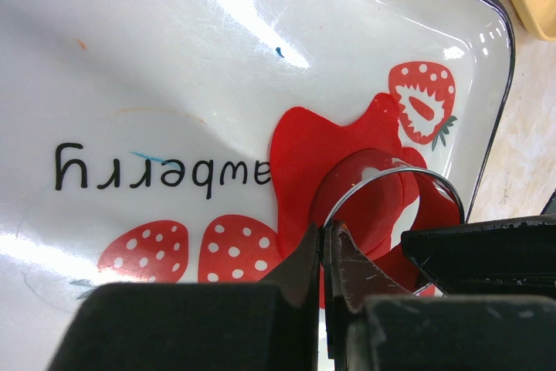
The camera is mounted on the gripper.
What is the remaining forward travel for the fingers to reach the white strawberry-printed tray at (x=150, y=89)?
0.7in or so.
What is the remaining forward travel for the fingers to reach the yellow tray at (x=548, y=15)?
6.4in or so.
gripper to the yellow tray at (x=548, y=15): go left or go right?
It's right for the yellow tray at (x=548, y=15).
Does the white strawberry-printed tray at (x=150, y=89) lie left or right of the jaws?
I'm going with left.
